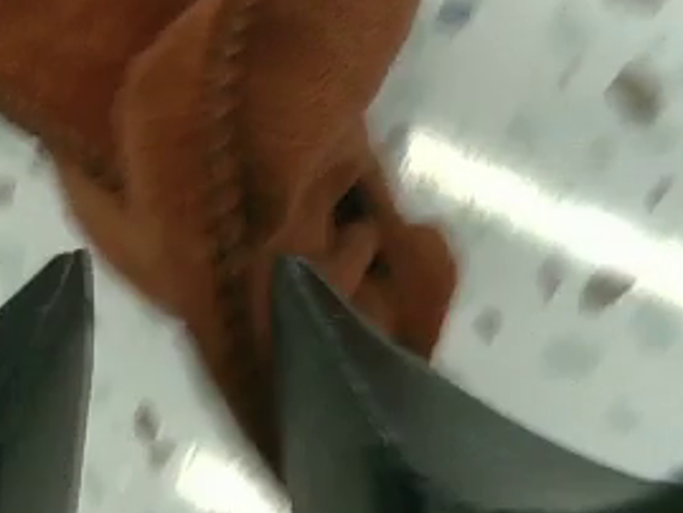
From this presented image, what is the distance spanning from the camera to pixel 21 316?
0.11 metres

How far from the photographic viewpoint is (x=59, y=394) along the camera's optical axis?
116 mm

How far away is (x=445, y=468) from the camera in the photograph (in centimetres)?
7.5

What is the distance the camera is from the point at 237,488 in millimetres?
385

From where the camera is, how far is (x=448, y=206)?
381 millimetres

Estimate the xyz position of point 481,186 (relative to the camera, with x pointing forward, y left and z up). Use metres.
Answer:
(0.380, -0.050, 0.026)

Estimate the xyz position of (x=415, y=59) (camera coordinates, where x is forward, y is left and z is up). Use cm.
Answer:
(38.1, -2.7, 7.5)

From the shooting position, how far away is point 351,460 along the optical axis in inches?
3.35

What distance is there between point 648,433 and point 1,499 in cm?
32.8

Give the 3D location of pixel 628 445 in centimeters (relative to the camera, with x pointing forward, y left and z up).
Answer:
(37.8, -9.9, -6.5)

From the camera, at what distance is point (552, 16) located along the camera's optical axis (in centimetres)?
37.9

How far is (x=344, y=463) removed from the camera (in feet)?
0.29

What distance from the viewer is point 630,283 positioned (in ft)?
1.24

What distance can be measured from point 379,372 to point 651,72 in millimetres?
308
